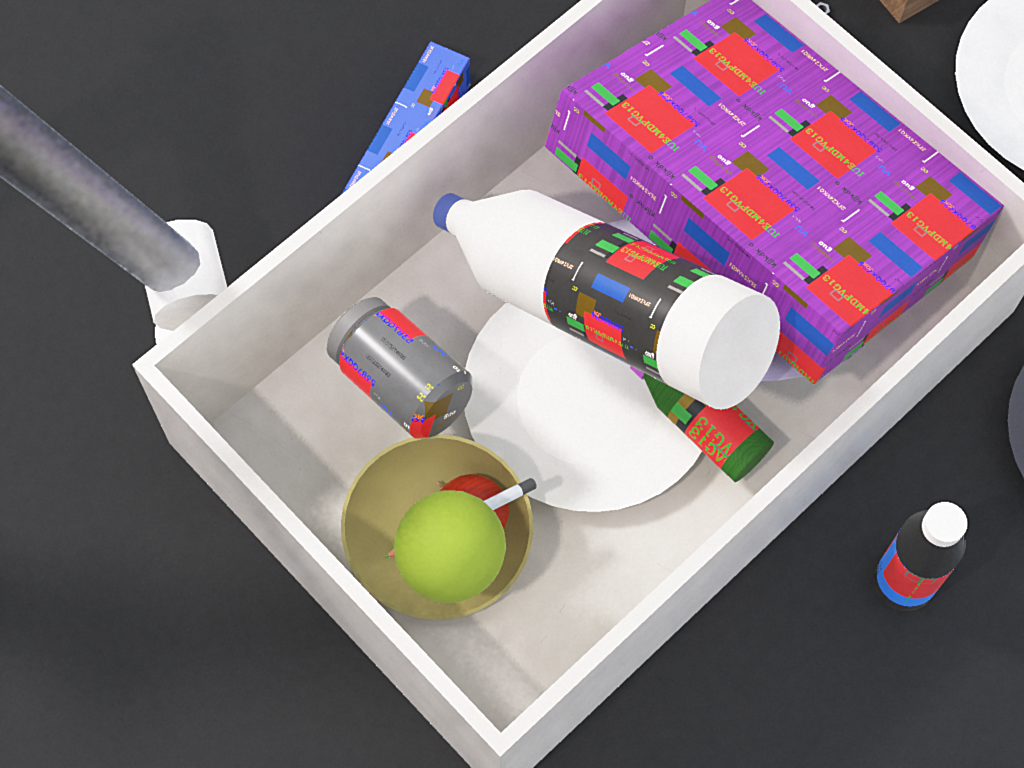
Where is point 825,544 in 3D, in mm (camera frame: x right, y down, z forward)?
(254, 130, 1543)

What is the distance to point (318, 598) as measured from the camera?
1.501m

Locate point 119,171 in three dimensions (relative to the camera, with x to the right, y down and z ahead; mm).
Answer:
(-344, -186, 1667)

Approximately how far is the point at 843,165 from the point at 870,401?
201mm

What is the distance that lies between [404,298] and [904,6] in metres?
0.523

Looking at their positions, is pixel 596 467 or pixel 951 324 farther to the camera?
pixel 596 467

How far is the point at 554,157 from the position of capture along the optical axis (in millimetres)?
1671

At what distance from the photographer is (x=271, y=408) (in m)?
1.582

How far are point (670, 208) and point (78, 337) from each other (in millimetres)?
520

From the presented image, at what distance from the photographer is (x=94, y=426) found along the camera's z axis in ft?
5.177

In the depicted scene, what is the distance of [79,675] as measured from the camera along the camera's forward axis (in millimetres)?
1500

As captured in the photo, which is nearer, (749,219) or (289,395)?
(749,219)

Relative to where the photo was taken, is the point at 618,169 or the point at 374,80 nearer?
the point at 618,169

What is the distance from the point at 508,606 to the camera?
1519mm

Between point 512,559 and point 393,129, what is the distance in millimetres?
391

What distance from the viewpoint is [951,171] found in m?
1.506

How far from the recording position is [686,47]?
1531 mm
